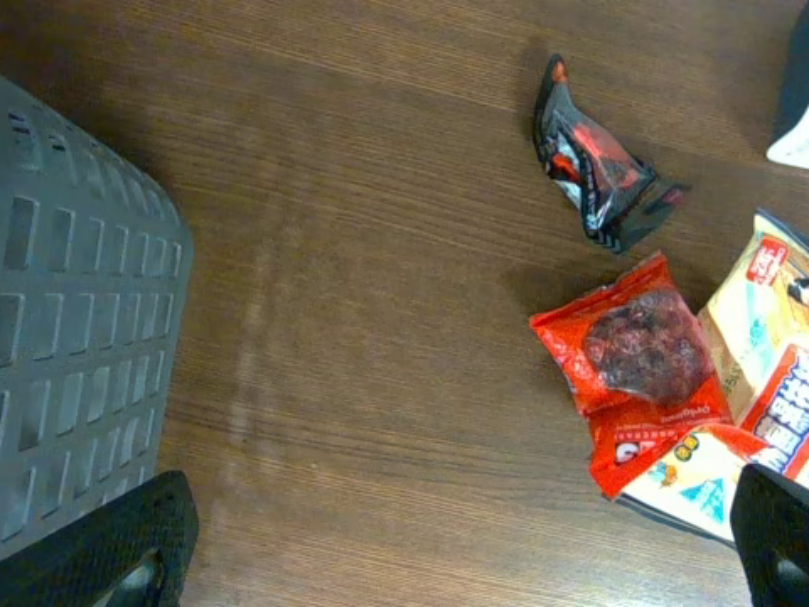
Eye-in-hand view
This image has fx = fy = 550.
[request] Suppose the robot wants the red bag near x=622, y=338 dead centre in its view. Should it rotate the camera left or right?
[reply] right
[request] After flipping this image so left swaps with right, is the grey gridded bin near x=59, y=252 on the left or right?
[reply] right
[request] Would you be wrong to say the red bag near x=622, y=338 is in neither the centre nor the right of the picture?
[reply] yes
